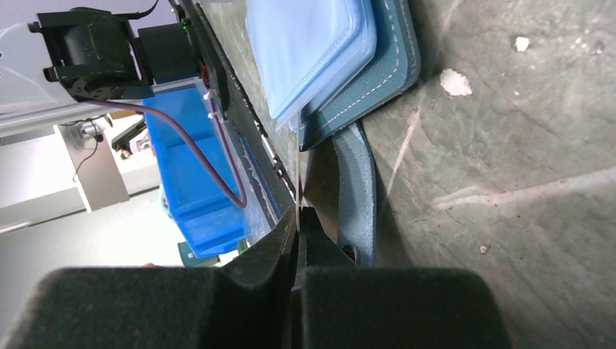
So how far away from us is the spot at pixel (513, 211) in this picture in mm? 62
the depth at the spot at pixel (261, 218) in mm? 375
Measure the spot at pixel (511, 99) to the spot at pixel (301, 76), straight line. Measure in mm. 70
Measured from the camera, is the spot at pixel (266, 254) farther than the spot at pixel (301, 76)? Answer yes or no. no
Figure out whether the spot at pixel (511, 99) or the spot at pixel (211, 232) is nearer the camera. spot at pixel (511, 99)
